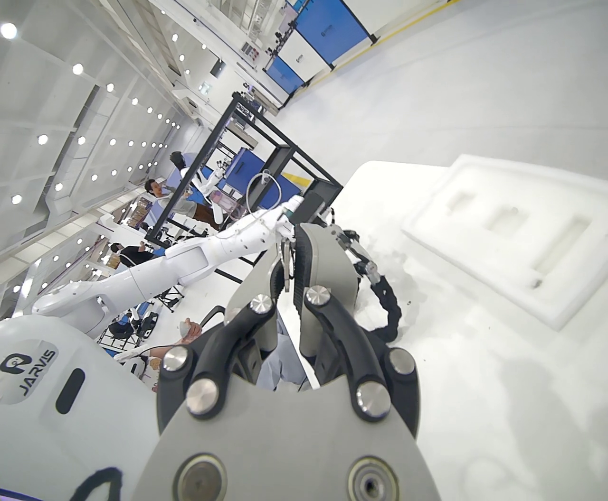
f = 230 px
In this image, the depth of point (289, 157) is roughly 46.3 inches.
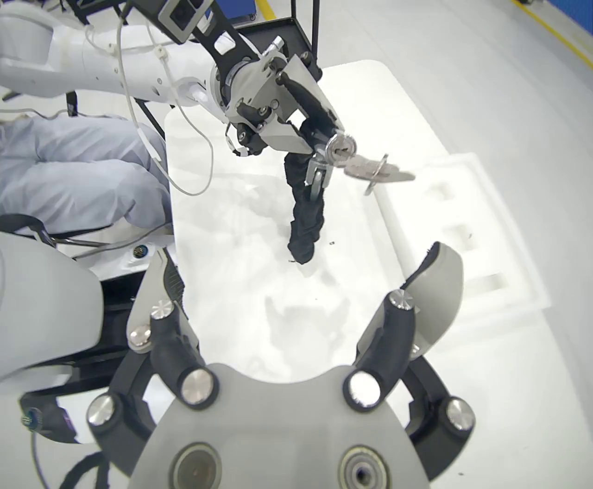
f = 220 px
In this image, the depth of point (166, 95) is roughly 11.3 inches.
